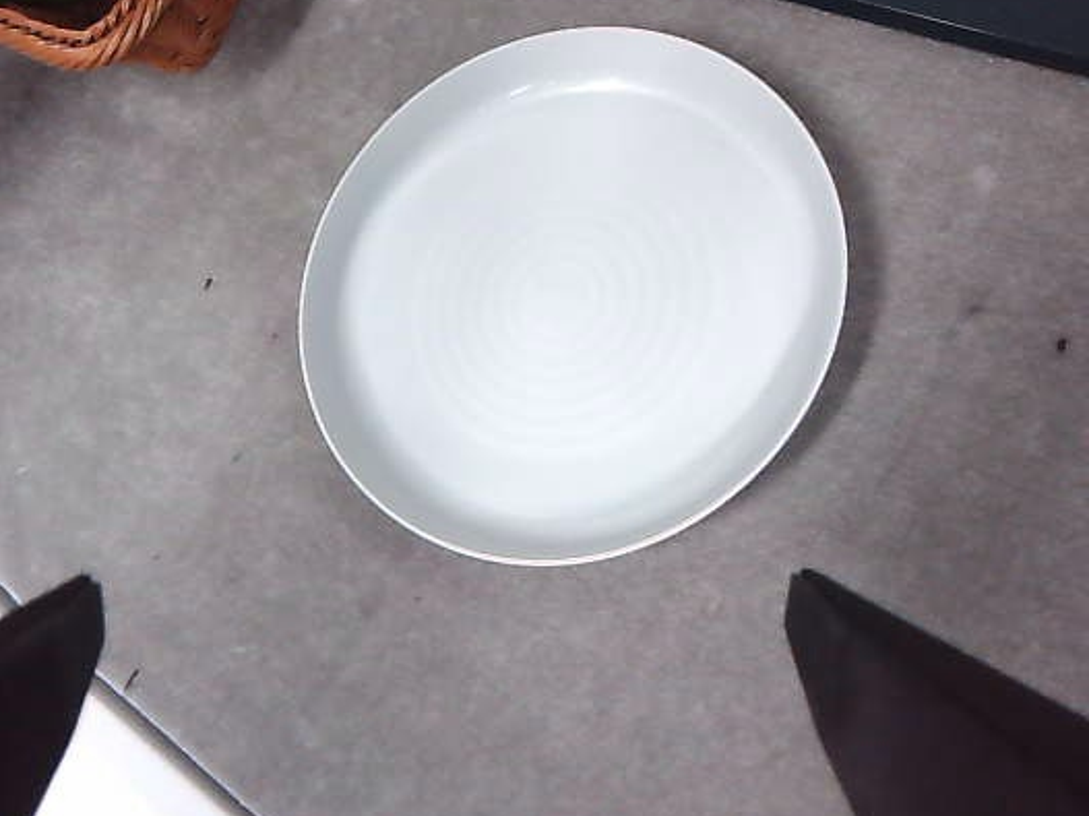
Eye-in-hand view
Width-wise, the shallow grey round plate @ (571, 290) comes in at 19 centimeters.
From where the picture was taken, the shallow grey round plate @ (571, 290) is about 32 centimeters away.
